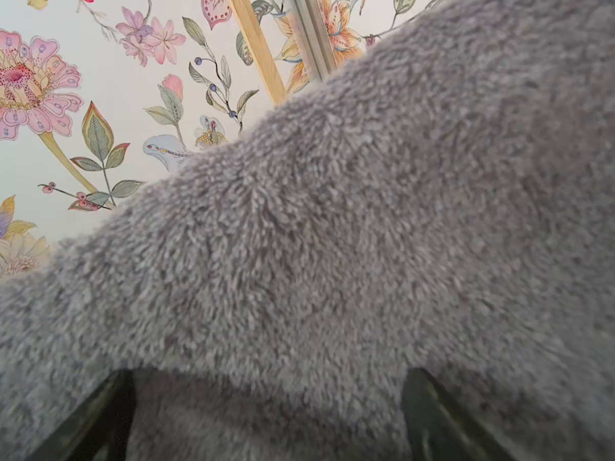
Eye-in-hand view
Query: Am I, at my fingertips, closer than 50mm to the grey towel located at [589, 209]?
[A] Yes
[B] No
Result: [B] No
